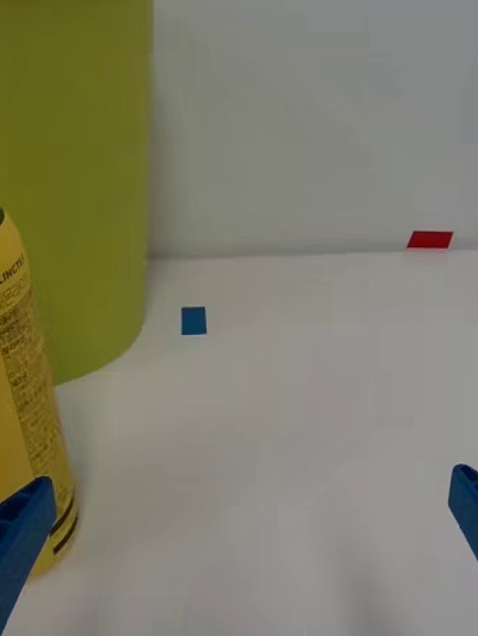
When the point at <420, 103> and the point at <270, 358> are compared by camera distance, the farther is the point at <420, 103>.
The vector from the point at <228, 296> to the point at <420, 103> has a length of 23 cm.
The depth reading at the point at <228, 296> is 46 cm.
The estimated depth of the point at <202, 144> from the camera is 45 cm.
